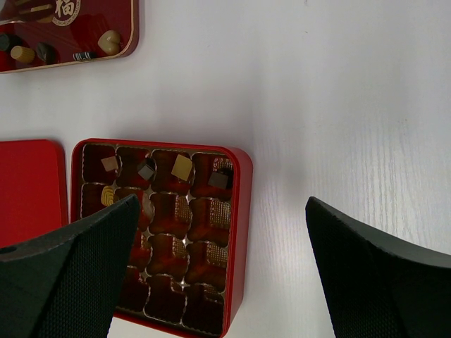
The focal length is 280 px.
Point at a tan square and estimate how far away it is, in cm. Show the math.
Location: (182, 168)
Endpoints: (179, 178), (186, 158)
Apparent span = sqrt((186 - 179)^2 + (178 - 158)^2) = 21 px
Physical span ≈ 2.3 cm
Depth = focal length * physical span / apparent span = 280 * 2.3 / 21 = 30.7 cm
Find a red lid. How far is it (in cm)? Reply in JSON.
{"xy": [33, 197], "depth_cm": 37.7}
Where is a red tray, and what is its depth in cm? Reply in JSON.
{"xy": [97, 17], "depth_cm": 33.8}
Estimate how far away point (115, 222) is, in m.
0.118
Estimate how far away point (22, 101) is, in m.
0.386
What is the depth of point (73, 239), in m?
0.087
